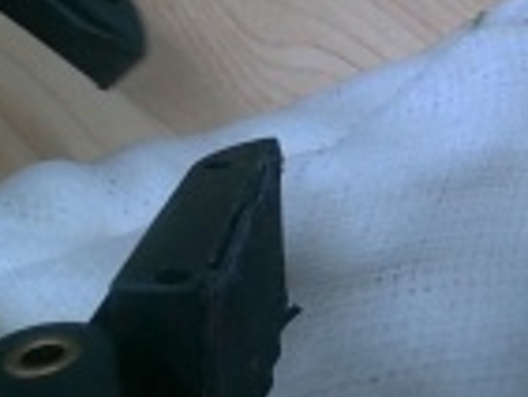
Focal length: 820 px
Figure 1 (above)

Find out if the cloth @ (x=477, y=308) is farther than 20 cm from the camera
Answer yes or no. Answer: No.
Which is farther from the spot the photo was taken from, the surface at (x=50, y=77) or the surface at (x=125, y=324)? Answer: surface at (x=50, y=77)
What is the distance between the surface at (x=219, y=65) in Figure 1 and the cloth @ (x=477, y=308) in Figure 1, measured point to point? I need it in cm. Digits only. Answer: 11.8
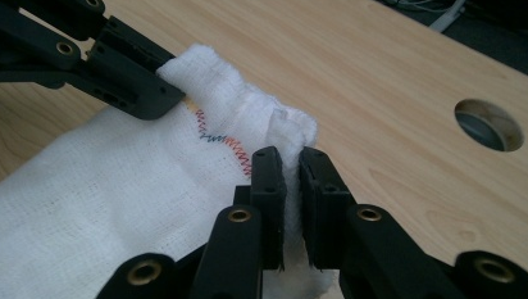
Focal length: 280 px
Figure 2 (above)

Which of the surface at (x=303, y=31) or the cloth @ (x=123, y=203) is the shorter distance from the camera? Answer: cloth @ (x=123, y=203)
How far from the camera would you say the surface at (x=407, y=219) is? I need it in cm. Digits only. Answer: 15.6
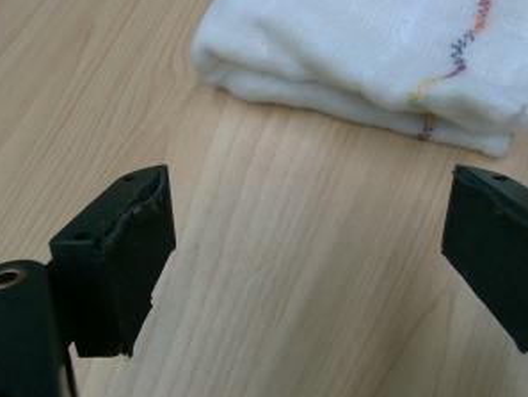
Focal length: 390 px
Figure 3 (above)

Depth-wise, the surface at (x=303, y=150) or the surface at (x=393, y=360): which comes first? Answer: surface at (x=393, y=360)
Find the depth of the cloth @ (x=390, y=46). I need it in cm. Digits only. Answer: 13.6
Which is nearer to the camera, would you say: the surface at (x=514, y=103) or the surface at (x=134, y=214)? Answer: surface at (x=134, y=214)
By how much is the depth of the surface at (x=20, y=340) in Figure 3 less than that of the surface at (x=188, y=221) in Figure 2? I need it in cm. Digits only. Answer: 4.0
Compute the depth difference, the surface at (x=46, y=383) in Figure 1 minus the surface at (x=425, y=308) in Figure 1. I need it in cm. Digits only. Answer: -3.0
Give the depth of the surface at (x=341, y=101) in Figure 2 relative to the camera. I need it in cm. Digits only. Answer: 20.0
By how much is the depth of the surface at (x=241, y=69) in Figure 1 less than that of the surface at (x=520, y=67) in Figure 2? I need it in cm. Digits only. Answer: 112.5
